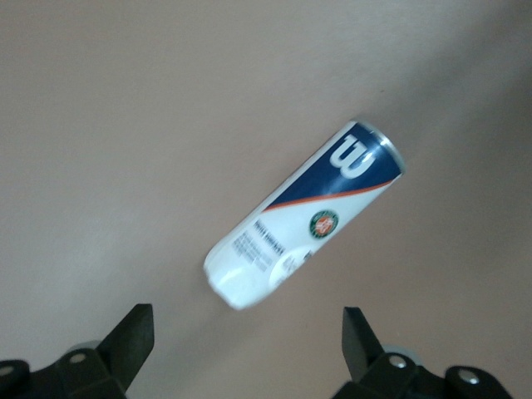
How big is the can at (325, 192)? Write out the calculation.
Real span ≈ 21.3 cm
Edges: (216, 292), (386, 138)
Apparent span = √((386 − 216)² + (292 − 138)²) = 229 px
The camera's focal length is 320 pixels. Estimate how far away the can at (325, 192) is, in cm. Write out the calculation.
Depth = focal length × real span / apparent span = 320 × 21.3 / 229 = 29.8 cm
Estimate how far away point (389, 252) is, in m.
0.377
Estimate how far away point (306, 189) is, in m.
0.297
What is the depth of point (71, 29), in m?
0.327
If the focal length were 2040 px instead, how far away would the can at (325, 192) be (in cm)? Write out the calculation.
Depth = focal length × real span / apparent span = 2040 × 21.3 / 229 = 189.7 cm
